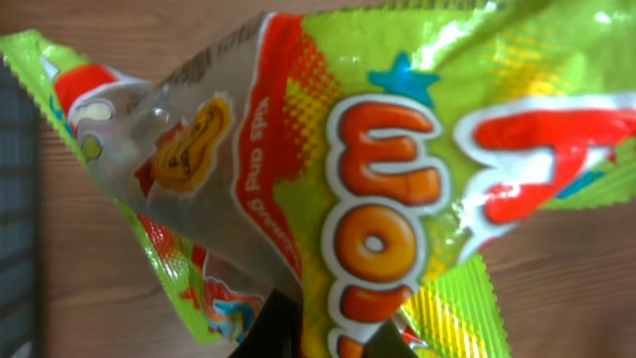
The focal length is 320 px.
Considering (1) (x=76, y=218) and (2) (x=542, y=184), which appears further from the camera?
(1) (x=76, y=218)

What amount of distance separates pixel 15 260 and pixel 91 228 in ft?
0.214

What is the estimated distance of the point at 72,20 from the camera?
0.316 metres

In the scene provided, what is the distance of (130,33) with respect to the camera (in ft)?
1.073

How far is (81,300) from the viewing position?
327mm

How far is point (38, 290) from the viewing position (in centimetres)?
31.3

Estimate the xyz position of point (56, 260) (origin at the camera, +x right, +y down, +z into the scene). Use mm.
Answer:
(-265, 80, 321)

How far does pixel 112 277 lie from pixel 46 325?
0.075 meters

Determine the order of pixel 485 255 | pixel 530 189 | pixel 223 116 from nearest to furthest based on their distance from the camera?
1. pixel 530 189
2. pixel 223 116
3. pixel 485 255

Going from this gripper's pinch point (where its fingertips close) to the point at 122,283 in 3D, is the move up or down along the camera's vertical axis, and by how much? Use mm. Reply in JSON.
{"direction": "down", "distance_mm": 75}

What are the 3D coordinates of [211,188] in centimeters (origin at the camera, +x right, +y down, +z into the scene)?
(-2.6, 0.2, 7.8)

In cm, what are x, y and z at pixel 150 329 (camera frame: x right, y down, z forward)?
(-18.1, 15.9, 34.2)

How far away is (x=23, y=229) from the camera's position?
0.916 ft

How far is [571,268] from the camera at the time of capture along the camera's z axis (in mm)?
452

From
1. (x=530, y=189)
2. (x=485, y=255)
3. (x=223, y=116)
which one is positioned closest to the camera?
(x=530, y=189)

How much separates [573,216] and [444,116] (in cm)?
51.4

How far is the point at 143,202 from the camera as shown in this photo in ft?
0.305

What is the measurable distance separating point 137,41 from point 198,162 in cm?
32.4

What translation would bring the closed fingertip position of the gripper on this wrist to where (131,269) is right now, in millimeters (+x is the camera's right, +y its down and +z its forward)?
(-196, 60, 240)

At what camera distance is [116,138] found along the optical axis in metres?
0.106

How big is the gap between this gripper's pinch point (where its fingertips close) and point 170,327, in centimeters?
32.3

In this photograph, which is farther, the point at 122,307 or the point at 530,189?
the point at 122,307

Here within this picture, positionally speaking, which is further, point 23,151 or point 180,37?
point 180,37

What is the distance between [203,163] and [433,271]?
0.058 m

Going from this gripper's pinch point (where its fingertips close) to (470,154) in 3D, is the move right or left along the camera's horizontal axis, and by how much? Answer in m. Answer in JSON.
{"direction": "right", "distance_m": 0.028}

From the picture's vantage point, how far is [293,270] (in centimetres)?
6.5

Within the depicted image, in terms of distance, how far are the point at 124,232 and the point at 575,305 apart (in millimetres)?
595
